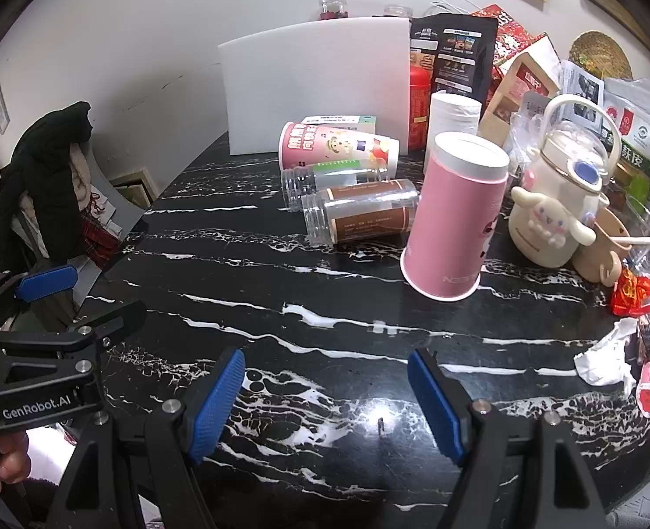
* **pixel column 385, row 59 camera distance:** 320 mm
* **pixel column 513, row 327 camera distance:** 210 mm
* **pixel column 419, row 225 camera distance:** 221 mm
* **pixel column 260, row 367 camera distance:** 215 mm
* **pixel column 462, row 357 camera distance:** 200 mm
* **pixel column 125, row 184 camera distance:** 889 mm
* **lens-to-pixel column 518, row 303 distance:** 225 mm
